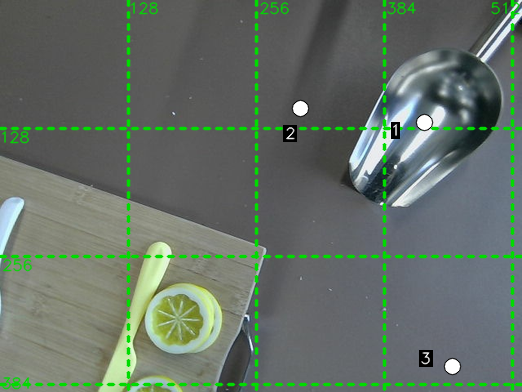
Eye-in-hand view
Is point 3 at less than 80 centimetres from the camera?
Yes
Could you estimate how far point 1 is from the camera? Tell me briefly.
Approximately 34.2 centimetres.
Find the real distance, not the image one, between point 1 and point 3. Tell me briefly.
Around 22.3 centimetres, point to point.
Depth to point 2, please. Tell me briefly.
Approximately 37.6 centimetres.
